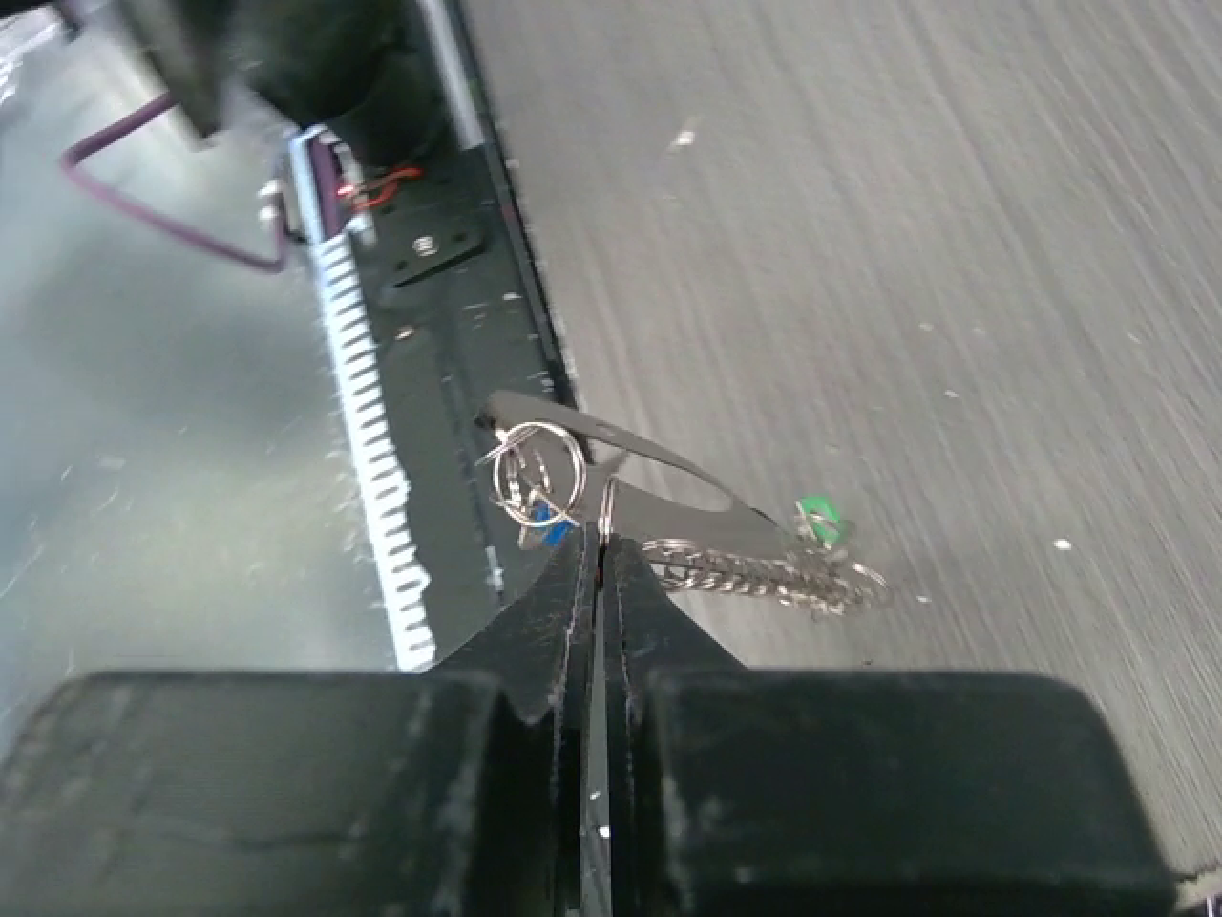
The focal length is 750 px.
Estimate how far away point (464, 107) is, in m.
0.454
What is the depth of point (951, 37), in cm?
37.2
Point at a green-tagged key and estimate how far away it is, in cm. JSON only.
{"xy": [816, 507], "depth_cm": 35.3}
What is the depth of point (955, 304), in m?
0.349
